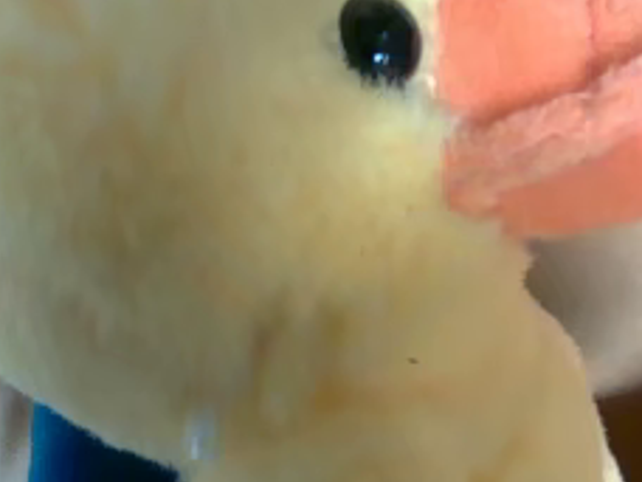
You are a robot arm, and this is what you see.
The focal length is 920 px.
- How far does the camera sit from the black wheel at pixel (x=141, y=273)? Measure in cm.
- I can't spot any black wheel.
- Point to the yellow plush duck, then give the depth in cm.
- (x=218, y=229), 7.6 cm
